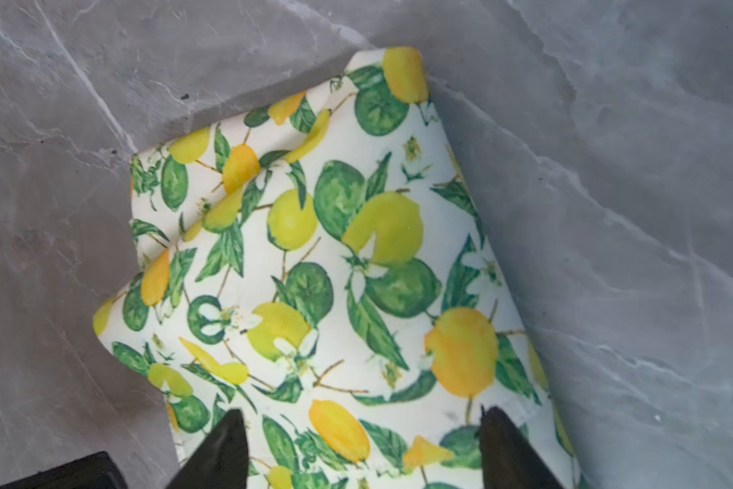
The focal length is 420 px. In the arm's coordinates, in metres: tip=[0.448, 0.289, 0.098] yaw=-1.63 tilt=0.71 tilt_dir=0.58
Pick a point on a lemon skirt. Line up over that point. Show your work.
Lemon skirt: at (316, 306)
Going straight down, the gripper lands at: (417, 375)
Error right in the picture ≈ -0.035 m
Error up in the picture ≈ 0.018 m
Picture right, in the arm's axes = (cos(yaw), sin(yaw)) = (cos(-1.63), sin(-1.63)) = (-0.059, -0.998)
Picture up, in the arm's axes = (-sin(yaw), cos(yaw)) = (0.998, -0.059)
Move = error right · picture right + error up · picture up = -0.035 · (-0.059, -0.998) + 0.018 · (0.998, -0.059) = (0.020, 0.034) m
Goal = tip + move = (0.448, 0.289) + (0.020, 0.034) = (0.468, 0.323) m
Length of the move = √(0.020² + 0.034²) = 0.039 m
Lined up before moving (within 0.02 m)? 0.039 ≥ 0.02, so no
